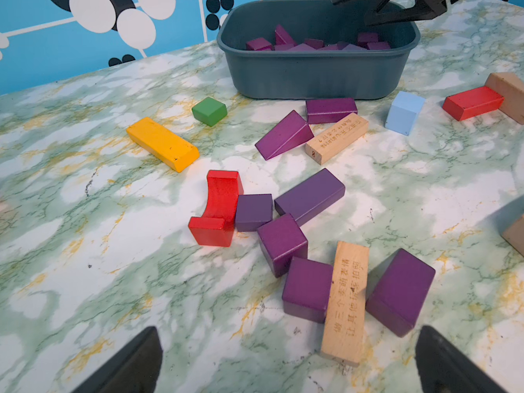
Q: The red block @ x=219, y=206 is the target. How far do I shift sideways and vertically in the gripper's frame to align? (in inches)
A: Left by 2.2 in, down by 1.1 in.
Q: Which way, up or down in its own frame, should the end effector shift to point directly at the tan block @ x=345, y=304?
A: Down.
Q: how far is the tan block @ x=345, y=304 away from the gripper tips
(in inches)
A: 3.8 in.
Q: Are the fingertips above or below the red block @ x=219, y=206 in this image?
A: Below.
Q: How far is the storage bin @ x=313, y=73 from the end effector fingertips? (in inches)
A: 11.2 in.
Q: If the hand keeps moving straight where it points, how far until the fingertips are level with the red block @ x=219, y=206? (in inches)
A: 5.5 in.
